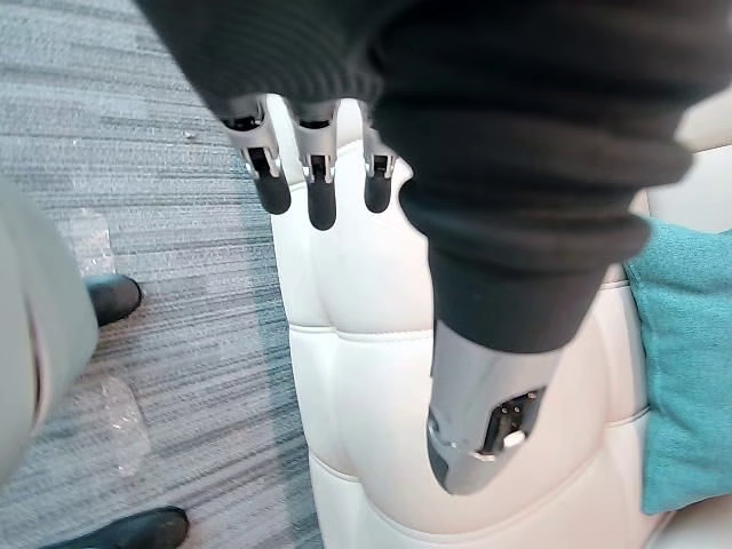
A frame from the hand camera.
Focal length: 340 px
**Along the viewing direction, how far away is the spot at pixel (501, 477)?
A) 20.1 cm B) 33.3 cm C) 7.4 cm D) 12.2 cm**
B

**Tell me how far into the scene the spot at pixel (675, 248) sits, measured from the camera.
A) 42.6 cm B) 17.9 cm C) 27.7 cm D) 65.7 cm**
A

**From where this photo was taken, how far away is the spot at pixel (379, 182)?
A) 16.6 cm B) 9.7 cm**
A

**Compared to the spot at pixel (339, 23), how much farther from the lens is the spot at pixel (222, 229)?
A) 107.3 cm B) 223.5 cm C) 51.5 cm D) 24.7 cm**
C

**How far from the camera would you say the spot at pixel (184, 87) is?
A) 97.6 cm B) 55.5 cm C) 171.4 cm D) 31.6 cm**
B

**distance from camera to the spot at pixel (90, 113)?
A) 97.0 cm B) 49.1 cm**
B

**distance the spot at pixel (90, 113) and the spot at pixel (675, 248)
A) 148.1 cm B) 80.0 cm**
B

